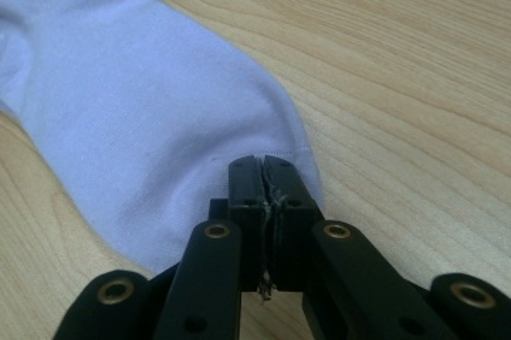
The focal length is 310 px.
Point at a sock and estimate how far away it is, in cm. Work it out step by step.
Location: (141, 102)
Opposite edges: (58, 177), (216, 36)
Apparent size = √((216 − 58)² + (177 − 36)²) = 212 px
Real size ≈ 8.0 cm
Distance = focal length × real size ÷ apparent size = 310 × 8.0 ÷ 212 = 11.7 cm
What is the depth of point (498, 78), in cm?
12.3
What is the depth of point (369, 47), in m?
0.136
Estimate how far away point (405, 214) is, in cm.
10.7
